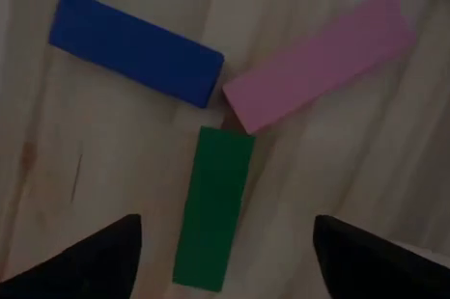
In a mirrored, selfie-style preview of this shot, which way from the blue block at x=136, y=50 is the green block at x=214, y=208: left or right?
left
Turning the picture a quarter turn clockwise, is the blue block at x=136, y=50 then above or below the pink block at x=322, y=63?
above
Plotting raw top-origin pixel (x, y) centers on a standard y-up chart, which point sits nearer the chart's bottom, the blue block at x=136, y=50 or the green block at x=214, y=208?
the blue block
Turning the camera which way, right or left, would fail to move the pink block at x=322, y=63 toward the centre of the frame?
left
